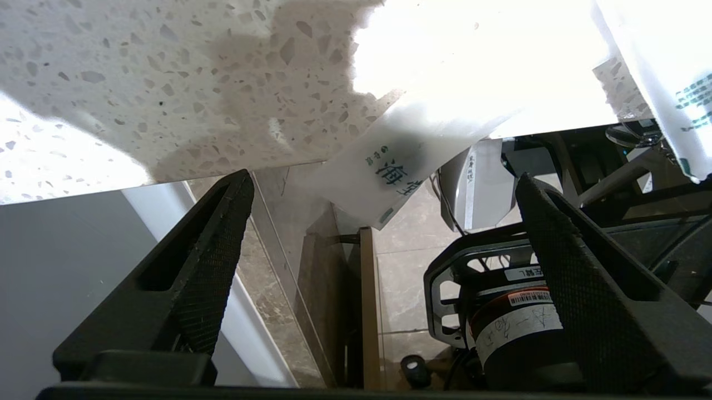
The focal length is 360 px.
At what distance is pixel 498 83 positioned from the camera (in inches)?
4.58

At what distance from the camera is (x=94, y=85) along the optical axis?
0.119m

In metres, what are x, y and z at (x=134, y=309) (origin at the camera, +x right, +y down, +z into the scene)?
(-0.043, 0.021, 0.070)

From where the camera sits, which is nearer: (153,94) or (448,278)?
(153,94)

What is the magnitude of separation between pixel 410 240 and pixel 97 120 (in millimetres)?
1341

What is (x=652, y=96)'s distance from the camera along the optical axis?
10.1cm

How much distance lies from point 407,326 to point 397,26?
1.842 metres

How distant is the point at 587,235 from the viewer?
0.097m

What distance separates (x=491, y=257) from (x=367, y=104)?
0.203 m

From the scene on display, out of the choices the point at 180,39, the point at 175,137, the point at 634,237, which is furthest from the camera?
the point at 634,237

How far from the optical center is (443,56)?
0.379 ft

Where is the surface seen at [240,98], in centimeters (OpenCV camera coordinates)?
(-4.0, -3.6, 12.4)

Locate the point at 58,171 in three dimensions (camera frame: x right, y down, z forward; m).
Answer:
(-0.116, -0.013, 0.140)

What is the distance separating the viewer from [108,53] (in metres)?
0.113

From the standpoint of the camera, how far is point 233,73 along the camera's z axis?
0.118 m

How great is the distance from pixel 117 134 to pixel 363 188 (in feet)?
0.300

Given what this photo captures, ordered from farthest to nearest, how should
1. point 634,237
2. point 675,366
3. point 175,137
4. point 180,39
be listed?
point 634,237
point 175,137
point 180,39
point 675,366

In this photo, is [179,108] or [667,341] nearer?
[667,341]

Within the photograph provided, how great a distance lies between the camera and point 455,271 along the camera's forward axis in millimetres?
287

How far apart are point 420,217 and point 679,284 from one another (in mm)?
1066

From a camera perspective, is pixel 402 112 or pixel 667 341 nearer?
pixel 667 341

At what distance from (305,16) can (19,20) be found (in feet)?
0.276

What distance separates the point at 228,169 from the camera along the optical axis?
14.1 centimetres
